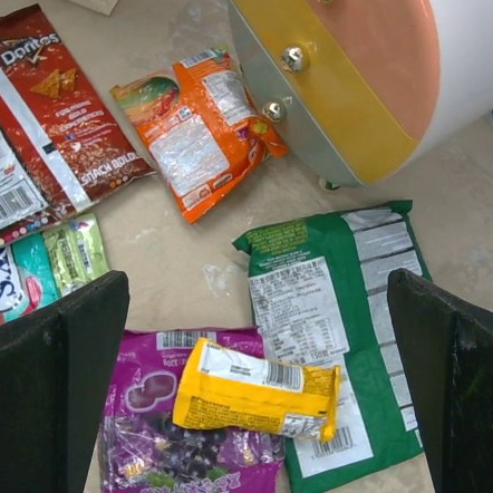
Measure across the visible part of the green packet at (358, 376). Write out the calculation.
True size ≈ 23.3 cm
Endpoints: (321, 214), (380, 468)
Size in pixels = √((380 − 321)² + (468 − 214)²) = 261 px
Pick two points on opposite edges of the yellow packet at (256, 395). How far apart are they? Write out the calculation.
True size ≈ 12.7 cm
Endpoints: (180, 380), (334, 412)
Size in pixels = √((334 − 180)² + (412 − 380)²) = 157 px
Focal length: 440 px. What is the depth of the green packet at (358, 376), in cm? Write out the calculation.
Distance from the camera = focal length × true size ÷ size in pixels = 440 × 23.3 ÷ 261 = 39.3 cm
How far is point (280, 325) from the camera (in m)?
0.401
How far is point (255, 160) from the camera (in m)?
0.432
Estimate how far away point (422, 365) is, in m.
0.118
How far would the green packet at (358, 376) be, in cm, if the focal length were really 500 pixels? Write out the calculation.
Distance from the camera = focal length × true size ÷ size in pixels = 500 × 23.3 ÷ 261 = 44.6 cm
